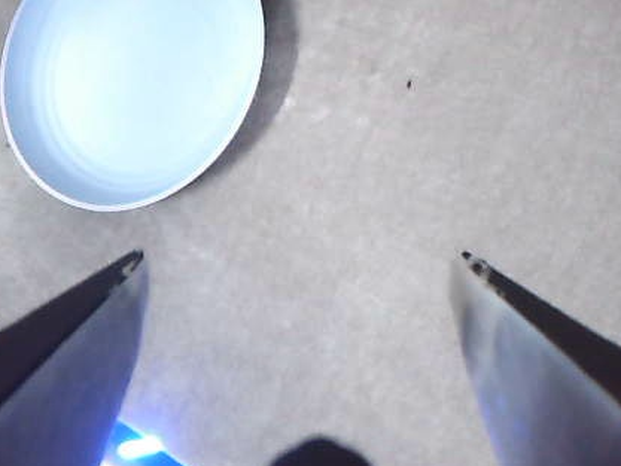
The blue plate near (131, 60) lands on which side, right or left, if the image is flipped side-to-side?
=> right
If the blue plate near (131, 60) were pushed a little toward the left edge of the frame, would it get farther from the centre?
=> yes
